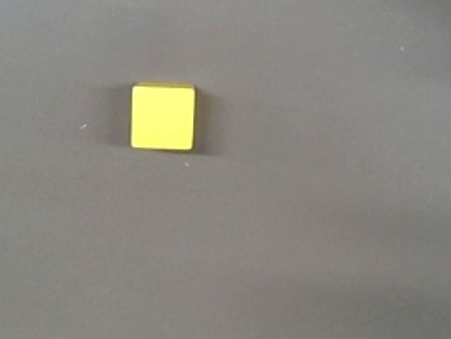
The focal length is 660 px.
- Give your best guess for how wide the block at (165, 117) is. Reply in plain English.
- I'd put it at 5.6 cm.
